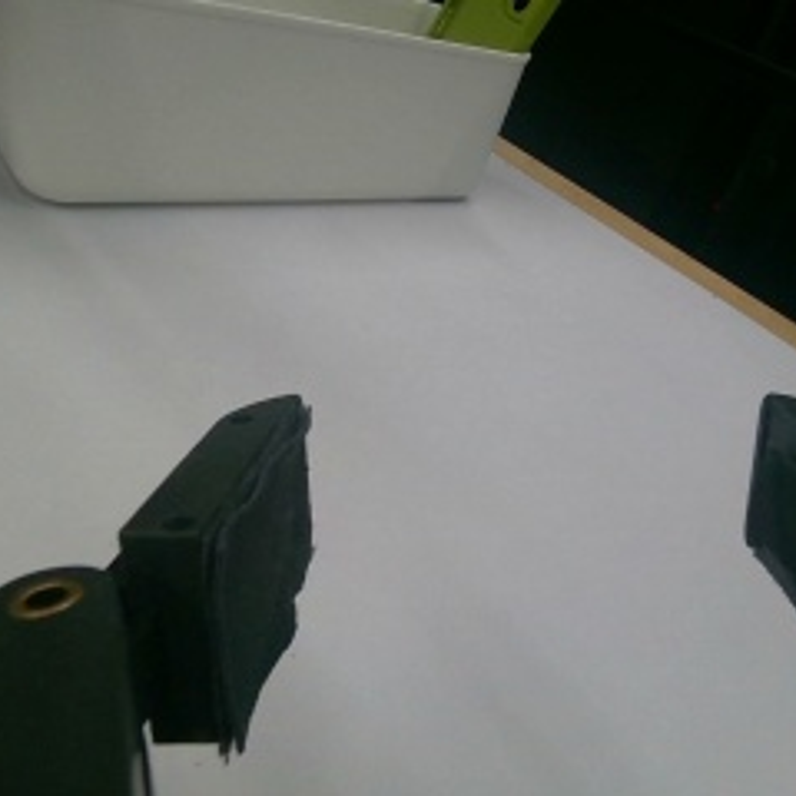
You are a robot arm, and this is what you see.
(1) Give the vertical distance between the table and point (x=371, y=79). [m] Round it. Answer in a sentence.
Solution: Measured up from the table, point (x=371, y=79) is at 0.07 m.
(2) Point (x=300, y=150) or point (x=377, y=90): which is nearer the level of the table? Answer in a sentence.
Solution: The one that's lower is point (x=300, y=150).
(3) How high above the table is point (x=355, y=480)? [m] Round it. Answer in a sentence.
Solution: Relative to the table, the height of point (x=355, y=480) is 0.00 m.
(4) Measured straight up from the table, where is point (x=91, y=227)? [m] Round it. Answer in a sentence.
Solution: Relative to the table, the height of point (x=91, y=227) is 0.00 m.
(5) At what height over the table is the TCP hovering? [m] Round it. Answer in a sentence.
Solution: The fingertips are 0.10 m off the table.
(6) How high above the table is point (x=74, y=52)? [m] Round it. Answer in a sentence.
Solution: Point (x=74, y=52) is 0.07 m above the table.
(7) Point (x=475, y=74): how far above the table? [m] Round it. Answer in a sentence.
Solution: Relative to the table, the height of point (x=475, y=74) is 0.08 m.
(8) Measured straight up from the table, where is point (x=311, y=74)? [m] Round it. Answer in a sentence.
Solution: Relative to the table, the height of point (x=311, y=74) is 0.07 m.
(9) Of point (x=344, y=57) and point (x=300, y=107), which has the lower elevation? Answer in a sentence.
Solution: Of point (x=344, y=57) and point (x=300, y=107), point (x=300, y=107) is lower.
